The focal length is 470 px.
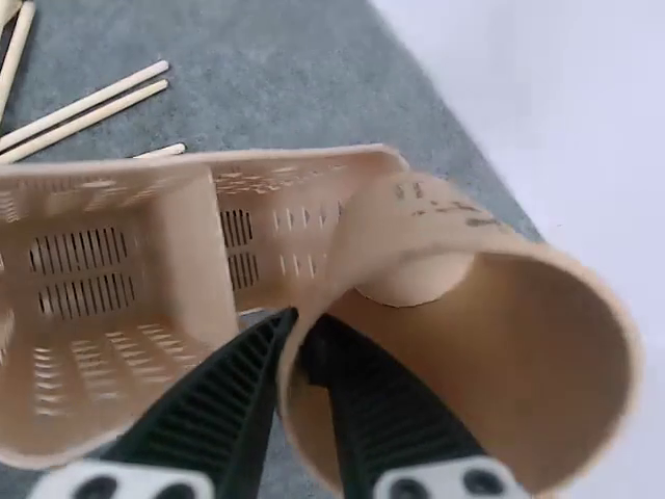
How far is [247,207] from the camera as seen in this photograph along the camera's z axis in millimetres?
319

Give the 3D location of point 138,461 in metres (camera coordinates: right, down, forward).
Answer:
(-0.035, 0.036, 0.080)

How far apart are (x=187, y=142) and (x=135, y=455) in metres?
0.26

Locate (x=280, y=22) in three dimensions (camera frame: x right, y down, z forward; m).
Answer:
(-0.047, -0.169, 0.349)

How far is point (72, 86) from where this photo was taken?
0.881 feet

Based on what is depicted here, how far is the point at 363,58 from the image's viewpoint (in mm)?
390

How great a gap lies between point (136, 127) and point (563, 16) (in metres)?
0.28

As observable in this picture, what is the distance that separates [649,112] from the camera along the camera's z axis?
32.5cm

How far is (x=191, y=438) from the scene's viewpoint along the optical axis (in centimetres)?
8.5

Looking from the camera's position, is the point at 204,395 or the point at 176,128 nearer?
the point at 204,395

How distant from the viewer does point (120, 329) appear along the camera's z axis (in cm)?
27.1

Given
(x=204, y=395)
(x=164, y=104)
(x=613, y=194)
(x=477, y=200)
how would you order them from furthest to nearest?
(x=477, y=200), (x=613, y=194), (x=164, y=104), (x=204, y=395)

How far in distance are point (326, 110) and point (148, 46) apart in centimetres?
13.3

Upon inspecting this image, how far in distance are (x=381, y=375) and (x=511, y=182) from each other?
382 millimetres

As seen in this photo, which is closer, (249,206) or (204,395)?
(204,395)

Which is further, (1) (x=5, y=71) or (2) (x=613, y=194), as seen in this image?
(2) (x=613, y=194)

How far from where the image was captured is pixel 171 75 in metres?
0.30

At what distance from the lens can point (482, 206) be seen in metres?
0.46

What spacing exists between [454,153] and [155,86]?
0.27 m

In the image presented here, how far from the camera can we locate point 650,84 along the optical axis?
1.016 feet

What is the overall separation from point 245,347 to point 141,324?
0.633 feet

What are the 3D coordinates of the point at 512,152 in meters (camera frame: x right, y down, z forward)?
(0.150, -0.087, 0.417)

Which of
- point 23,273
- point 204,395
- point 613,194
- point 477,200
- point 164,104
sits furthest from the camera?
point 477,200
